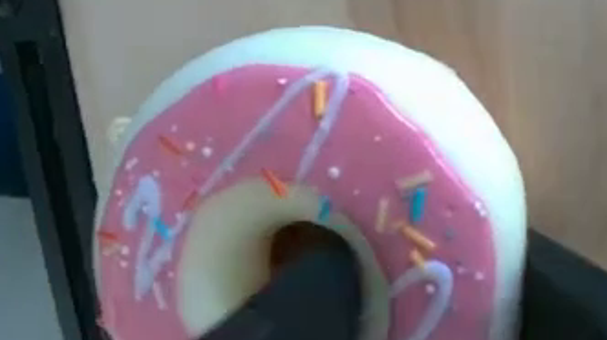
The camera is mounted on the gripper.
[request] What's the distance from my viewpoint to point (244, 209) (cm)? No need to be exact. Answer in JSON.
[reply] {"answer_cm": 9}
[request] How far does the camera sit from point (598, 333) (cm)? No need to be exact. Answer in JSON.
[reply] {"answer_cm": 7}
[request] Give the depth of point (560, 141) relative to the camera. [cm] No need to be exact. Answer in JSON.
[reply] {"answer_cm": 11}
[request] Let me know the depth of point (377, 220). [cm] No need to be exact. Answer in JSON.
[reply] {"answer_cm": 9}
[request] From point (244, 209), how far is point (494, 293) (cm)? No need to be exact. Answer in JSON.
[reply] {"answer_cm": 4}
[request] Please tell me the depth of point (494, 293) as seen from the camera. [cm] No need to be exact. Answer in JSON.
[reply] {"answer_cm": 8}
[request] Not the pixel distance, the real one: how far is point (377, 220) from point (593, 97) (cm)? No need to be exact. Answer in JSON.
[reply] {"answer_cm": 5}
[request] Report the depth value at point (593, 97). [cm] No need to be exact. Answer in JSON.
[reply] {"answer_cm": 10}
